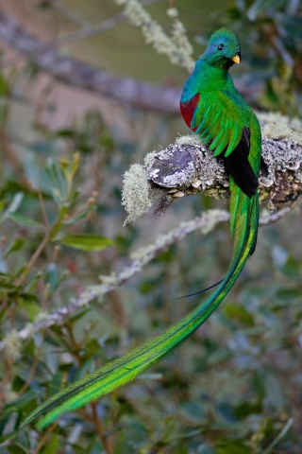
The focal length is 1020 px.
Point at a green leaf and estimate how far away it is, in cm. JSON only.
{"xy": [86, 242], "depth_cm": 194.9}
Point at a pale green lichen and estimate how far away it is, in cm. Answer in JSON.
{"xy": [136, 192], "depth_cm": 148.9}
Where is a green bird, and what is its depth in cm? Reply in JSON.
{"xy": [243, 170], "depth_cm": 154.1}
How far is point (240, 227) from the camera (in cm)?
155.3
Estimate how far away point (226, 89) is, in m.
1.679
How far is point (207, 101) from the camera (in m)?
1.648
